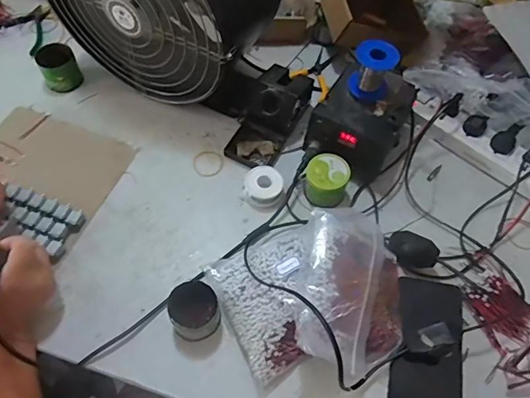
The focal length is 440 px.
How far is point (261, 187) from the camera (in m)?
0.596
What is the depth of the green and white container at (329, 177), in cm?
60.1
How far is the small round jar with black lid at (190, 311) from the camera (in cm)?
50.4
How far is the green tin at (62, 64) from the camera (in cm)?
68.4
